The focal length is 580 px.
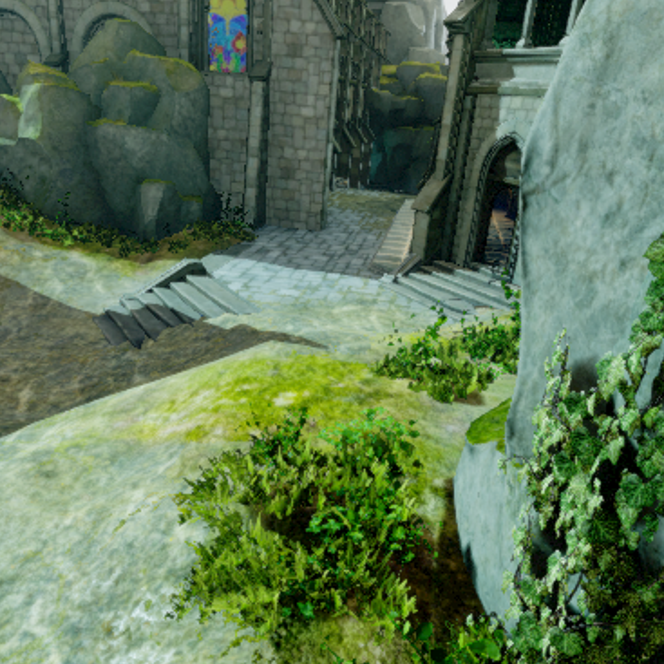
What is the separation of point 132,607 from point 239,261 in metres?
14.9

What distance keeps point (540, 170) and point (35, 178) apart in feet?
69.4

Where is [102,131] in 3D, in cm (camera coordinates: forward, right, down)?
(2076, -828, -719)

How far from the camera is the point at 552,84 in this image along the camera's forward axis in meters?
4.20

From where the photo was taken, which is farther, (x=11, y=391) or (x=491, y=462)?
(x=11, y=391)

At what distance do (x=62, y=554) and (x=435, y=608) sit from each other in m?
4.09

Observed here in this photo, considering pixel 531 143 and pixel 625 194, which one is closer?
pixel 625 194

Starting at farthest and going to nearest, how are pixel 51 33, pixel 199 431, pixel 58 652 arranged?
pixel 51 33
pixel 199 431
pixel 58 652

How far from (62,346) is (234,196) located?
1185 cm

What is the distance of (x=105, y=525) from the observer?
650cm

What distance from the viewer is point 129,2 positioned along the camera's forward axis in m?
23.2

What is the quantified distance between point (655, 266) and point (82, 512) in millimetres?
6517

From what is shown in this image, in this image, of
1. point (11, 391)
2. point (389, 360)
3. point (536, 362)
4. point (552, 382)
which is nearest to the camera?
point (552, 382)

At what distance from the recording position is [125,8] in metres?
23.2

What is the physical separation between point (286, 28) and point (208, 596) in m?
22.5

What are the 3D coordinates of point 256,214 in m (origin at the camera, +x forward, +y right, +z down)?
(23.90, -3.16, -4.82)

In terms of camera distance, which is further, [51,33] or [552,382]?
[51,33]

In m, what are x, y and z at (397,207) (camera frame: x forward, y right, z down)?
(32.19, 3.55, -6.85)

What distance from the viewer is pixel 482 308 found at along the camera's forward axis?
1602cm

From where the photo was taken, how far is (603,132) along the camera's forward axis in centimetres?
391

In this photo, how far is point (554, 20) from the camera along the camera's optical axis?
21130 millimetres

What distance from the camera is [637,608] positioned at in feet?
11.3

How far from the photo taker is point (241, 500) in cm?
600
